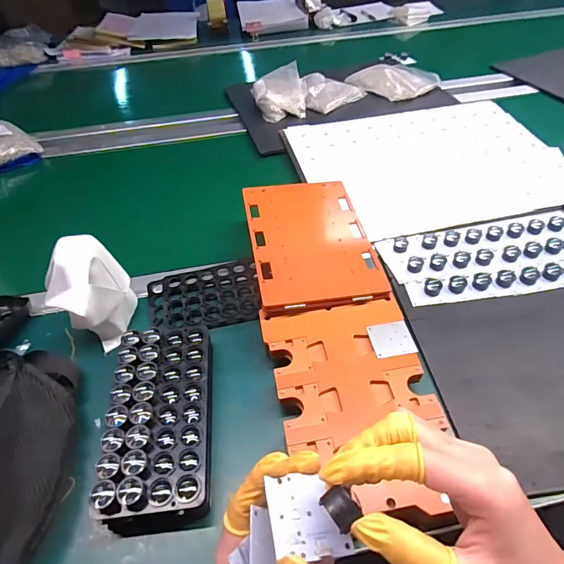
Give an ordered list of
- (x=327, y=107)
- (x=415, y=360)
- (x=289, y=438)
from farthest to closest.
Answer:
(x=327, y=107), (x=415, y=360), (x=289, y=438)

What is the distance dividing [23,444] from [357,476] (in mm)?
345

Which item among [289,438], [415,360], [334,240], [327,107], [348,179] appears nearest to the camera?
[289,438]

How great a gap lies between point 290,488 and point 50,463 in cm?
27.1

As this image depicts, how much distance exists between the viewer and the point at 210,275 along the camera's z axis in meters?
0.582

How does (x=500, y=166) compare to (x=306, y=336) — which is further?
(x=500, y=166)

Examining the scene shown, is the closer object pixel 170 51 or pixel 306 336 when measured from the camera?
pixel 306 336

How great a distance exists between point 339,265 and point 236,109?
56.8 cm

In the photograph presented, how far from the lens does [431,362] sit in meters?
0.474

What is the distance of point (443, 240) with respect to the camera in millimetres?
592

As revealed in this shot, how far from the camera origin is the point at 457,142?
80.0cm

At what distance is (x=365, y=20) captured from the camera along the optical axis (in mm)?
1350

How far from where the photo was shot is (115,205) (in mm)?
916

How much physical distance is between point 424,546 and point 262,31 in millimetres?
1474

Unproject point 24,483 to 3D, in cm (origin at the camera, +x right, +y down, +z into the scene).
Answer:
(-24.0, 18.8, 37.3)

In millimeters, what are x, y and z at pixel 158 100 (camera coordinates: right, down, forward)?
(-409, -603, 1325)

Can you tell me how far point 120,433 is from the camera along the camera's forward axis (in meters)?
0.379

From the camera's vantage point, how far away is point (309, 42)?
1.300m

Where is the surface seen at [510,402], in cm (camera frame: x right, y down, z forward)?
(25.2, 13.3, 44.1)

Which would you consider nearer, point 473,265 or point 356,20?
point 473,265

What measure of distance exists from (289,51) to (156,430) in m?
1.279

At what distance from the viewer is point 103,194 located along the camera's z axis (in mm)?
899

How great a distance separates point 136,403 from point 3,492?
137mm
